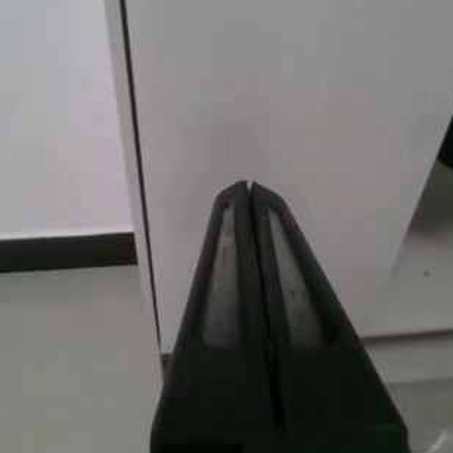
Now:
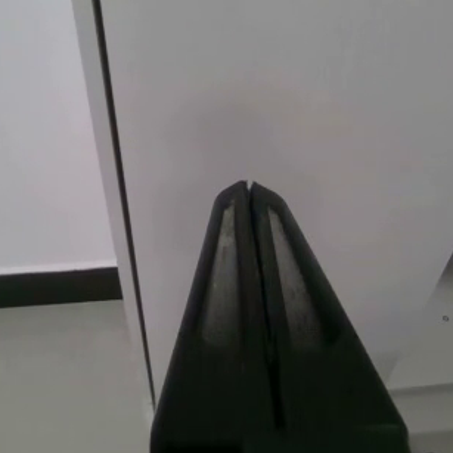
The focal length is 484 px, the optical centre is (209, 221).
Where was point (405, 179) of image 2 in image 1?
[376, 117]
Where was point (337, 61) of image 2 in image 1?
[316, 9]
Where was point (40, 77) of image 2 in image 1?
[58, 48]
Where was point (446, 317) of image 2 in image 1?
[427, 272]
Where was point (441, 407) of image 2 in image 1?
[423, 357]
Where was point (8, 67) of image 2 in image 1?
[29, 38]
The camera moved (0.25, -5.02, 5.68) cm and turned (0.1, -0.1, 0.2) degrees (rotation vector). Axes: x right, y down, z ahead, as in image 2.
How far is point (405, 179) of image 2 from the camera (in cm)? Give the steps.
In image 1: (376, 117)
Lens distortion: small
Corrected for the turn = (376, 117) rotated by (-0.1, 0.1, -0.2) degrees = (377, 117)
Disparity in y = 117 - 179 = -62 px
Pixels from centre = 117 - 221 = -104 px
Depth = (focal length * move down - pixels from centre * move ahead) / disparity = (484 * (-5.02) - (-104) * 5.68) / (-62) = (-2429.68 - (-590.72)) / (-62) = -1838.96 / (-62) = 29.7 cm
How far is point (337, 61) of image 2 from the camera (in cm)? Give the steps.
In image 1: (316, 9)
Lens distortion: small
Corrected for the turn = (316, 9) rotated by (-0.1, 0.1, -0.2) degrees = (316, 10)
Disparity in y = 10 - 61 = -51 px
Pixels from centre = 10 - 221 = -211 px
Depth = (focal length * move down - pixels from centre * move ahead) / disparity = (484 * (-5.02) - (-211) * 5.68) / (-51) = (-2429.68 - (-1198.48)) / (-51) = -1231.2 / (-51) = 24.1 cm
